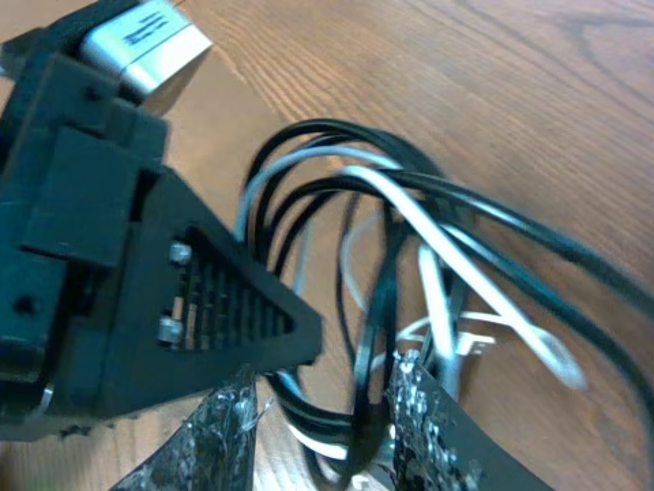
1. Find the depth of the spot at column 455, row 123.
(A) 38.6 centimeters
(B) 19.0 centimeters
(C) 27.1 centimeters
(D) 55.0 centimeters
(A)
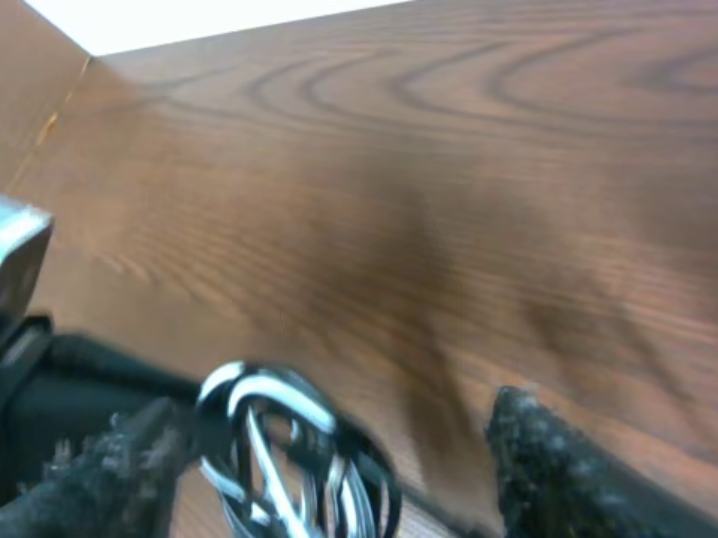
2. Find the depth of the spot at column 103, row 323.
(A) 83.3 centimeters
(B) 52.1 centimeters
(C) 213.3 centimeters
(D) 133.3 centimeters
(B)
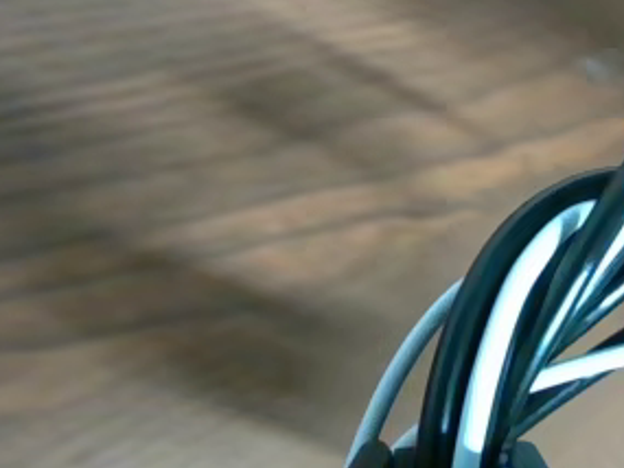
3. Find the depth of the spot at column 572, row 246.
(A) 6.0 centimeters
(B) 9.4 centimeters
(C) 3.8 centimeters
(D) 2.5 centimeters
(B)
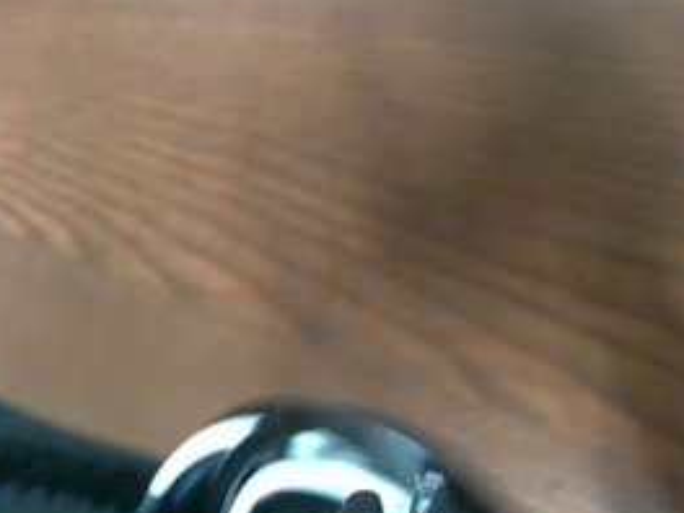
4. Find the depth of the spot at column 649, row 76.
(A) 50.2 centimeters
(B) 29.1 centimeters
(B)
